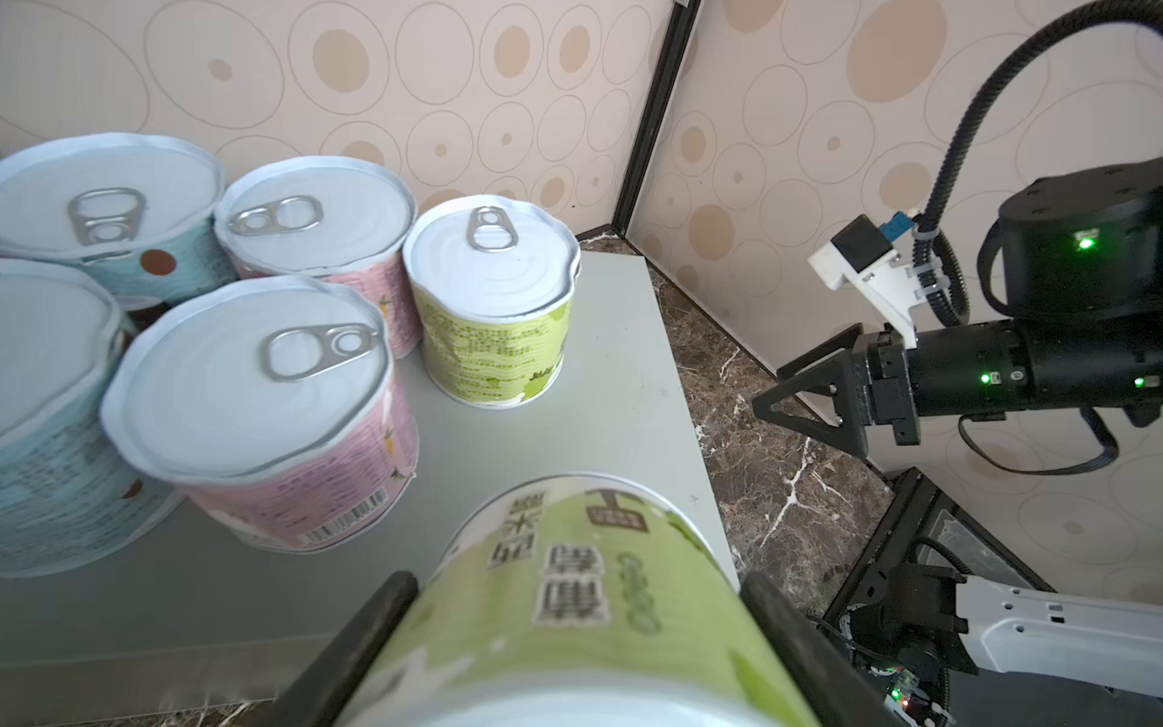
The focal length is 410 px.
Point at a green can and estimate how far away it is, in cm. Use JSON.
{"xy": [490, 255], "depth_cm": 17.6}
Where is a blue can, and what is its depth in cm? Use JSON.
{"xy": [106, 200], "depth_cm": 15.3}
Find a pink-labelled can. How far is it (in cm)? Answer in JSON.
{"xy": [256, 402], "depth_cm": 12.0}
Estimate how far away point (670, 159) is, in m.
0.83
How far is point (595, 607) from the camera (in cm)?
6.1
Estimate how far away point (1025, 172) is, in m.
0.48
